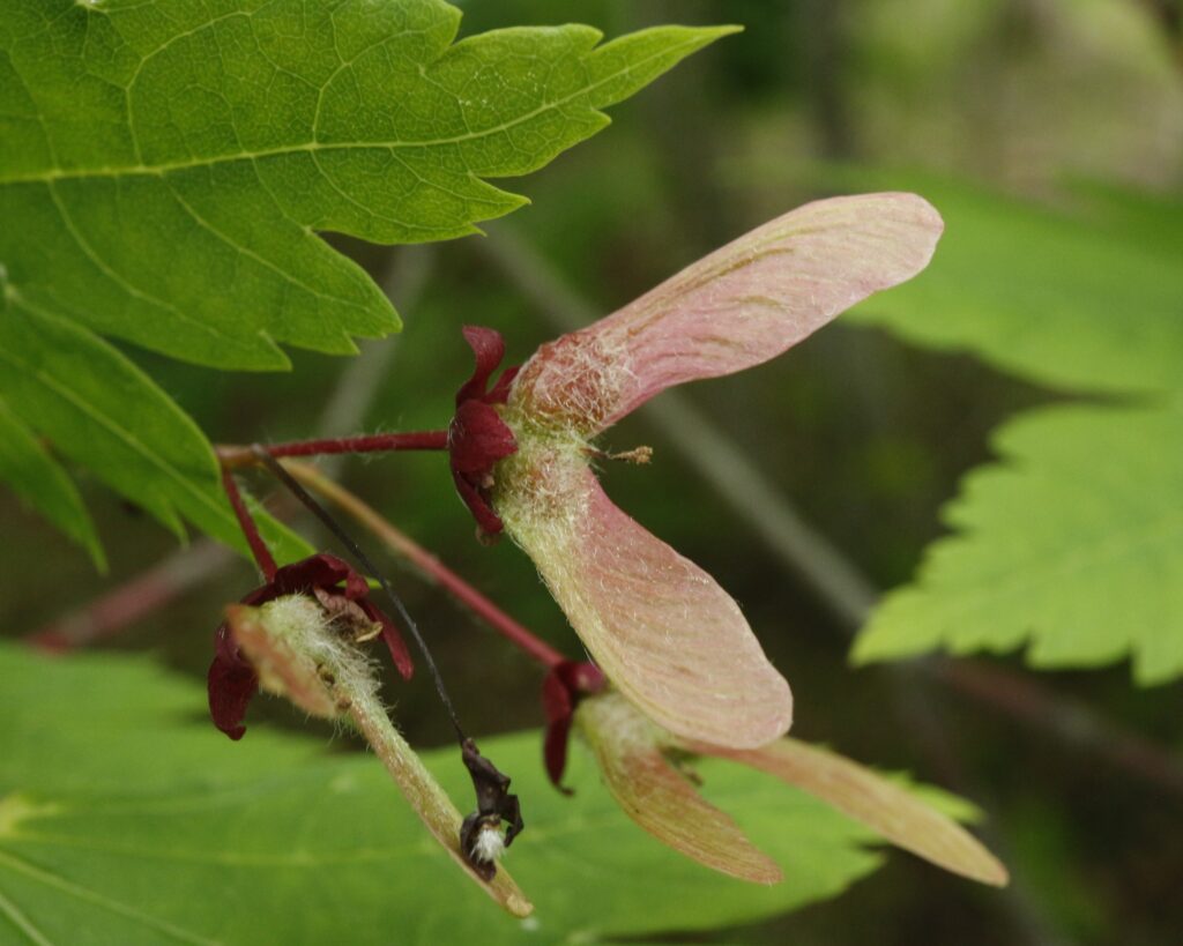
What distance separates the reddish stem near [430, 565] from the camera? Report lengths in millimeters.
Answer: 100
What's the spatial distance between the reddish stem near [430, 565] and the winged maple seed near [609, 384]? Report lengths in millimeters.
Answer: 19
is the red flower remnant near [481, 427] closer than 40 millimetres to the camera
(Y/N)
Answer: N
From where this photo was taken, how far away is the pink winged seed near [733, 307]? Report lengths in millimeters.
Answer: 83
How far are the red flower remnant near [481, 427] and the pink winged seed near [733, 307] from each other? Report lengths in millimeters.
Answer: 12
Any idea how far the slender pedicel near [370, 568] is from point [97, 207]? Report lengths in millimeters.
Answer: 20
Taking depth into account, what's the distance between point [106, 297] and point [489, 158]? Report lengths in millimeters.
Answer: 20
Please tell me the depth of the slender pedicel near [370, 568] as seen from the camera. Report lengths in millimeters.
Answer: 89
